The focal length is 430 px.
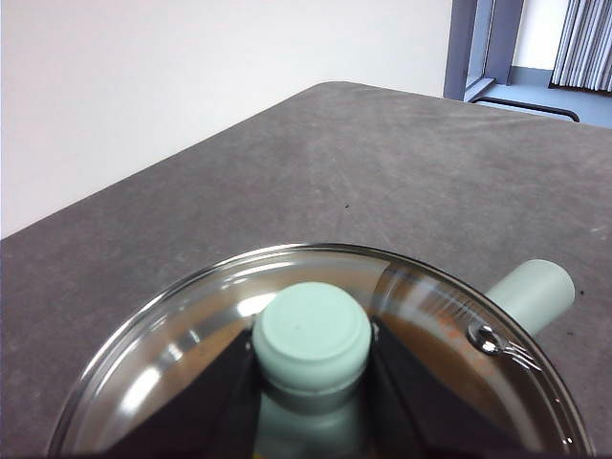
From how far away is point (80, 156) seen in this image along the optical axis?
529 mm

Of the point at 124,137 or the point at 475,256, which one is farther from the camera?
the point at 124,137

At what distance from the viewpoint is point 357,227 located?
1.545 ft

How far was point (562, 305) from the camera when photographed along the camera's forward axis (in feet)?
0.745

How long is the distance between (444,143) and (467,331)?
0.499m

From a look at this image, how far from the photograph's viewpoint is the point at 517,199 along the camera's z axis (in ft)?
1.631

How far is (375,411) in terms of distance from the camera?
9.9 centimetres

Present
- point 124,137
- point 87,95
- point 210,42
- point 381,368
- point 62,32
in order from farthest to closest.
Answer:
1. point 210,42
2. point 124,137
3. point 87,95
4. point 62,32
5. point 381,368

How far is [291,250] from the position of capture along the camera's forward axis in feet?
0.628

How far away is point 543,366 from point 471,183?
41.2cm

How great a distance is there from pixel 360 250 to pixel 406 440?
119 mm

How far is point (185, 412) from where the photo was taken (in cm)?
7.8

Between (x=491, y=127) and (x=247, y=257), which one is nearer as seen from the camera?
(x=247, y=257)

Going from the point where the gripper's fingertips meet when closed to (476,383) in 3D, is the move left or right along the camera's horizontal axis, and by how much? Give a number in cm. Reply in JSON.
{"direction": "right", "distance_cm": 5.8}

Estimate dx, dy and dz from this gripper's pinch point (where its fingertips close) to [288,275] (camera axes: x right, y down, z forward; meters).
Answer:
(-0.011, -0.007, 0.054)

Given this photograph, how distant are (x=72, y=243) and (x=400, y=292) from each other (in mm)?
418

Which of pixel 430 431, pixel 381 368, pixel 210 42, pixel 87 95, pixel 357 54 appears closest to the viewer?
pixel 430 431

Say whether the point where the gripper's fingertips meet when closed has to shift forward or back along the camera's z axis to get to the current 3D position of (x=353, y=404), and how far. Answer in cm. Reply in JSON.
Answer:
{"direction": "back", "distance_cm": 2.1}

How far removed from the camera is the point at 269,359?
10.4 centimetres

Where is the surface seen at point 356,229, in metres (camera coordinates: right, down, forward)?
(0.046, -0.001, 0.468)

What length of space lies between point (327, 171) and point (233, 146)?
162mm

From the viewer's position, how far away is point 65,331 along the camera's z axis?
371 mm

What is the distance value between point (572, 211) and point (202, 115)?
0.507 meters

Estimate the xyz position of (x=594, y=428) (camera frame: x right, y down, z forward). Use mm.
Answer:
(182, 129, 281)

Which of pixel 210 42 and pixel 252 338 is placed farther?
pixel 210 42

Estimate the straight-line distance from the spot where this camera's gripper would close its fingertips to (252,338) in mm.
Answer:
32

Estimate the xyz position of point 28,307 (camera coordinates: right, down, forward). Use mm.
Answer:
(-259, 71, 397)
